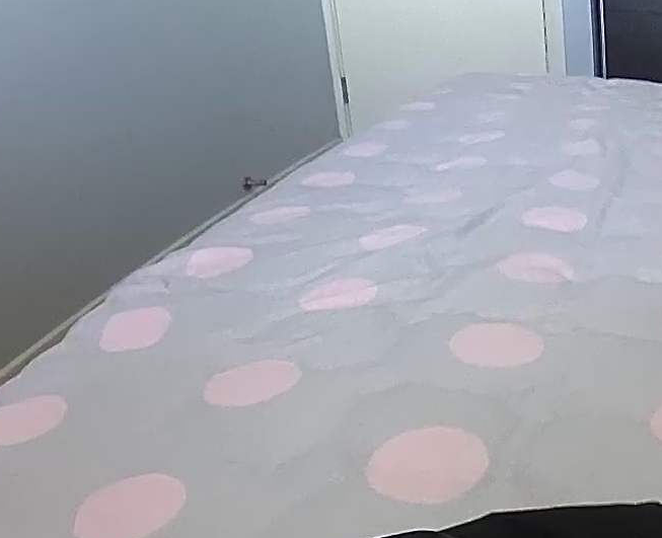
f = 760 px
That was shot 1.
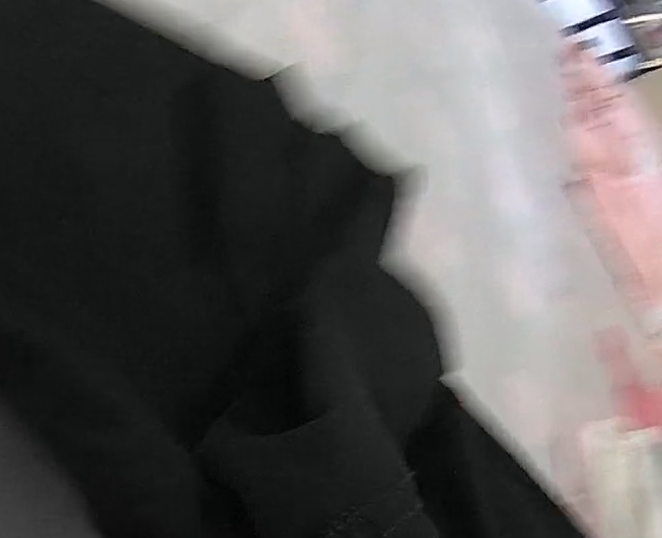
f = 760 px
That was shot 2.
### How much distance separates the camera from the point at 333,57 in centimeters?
60.3

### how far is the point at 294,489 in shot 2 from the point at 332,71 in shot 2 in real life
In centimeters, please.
48.1

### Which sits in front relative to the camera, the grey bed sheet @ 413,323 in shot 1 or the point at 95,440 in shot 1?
point at 95,440 in shot 1

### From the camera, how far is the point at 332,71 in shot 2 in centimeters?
58.8

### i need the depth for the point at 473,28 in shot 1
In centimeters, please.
254.2

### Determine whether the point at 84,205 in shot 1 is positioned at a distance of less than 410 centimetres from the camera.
yes

